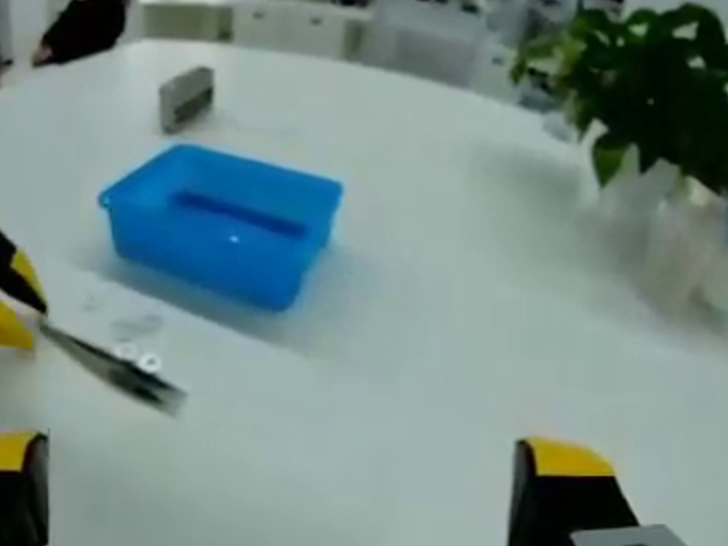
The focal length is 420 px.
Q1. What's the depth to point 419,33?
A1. about 55.8 inches

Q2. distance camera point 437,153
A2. about 23.9 inches

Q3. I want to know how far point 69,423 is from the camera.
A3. about 7.5 inches

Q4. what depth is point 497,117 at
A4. about 33.7 inches

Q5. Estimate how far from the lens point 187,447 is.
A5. about 8.1 inches

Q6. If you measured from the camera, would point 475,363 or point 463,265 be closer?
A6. point 475,363

